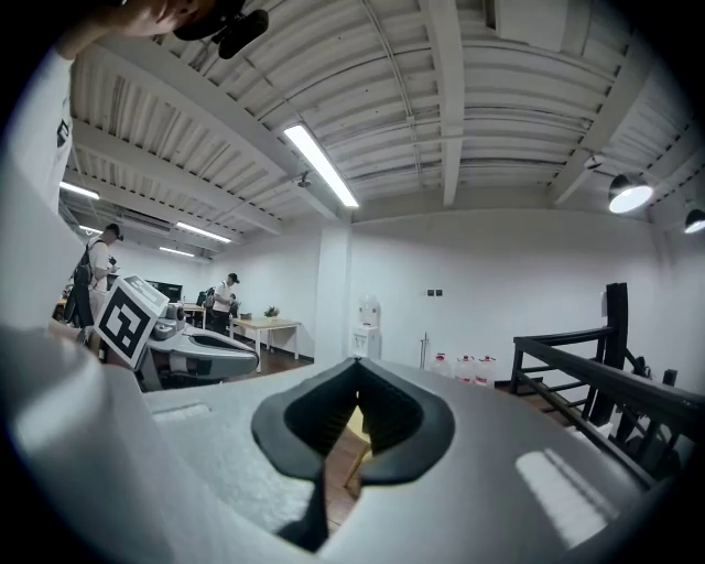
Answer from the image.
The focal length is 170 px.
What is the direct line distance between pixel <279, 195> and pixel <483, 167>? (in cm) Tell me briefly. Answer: ~310 cm
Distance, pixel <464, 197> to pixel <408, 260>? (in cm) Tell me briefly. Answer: 126 cm or so.
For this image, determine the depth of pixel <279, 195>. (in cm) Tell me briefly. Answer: Close to 254 cm.
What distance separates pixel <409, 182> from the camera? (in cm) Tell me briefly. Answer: It's roughly 216 cm from the lens.
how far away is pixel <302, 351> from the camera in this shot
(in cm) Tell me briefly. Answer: Depth: 273 cm.
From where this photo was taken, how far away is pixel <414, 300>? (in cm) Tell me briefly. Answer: Approximately 218 cm.
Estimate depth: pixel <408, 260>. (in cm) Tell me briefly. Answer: Looks like 232 cm.
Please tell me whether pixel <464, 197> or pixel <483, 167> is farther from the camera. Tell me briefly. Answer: pixel <464, 197>
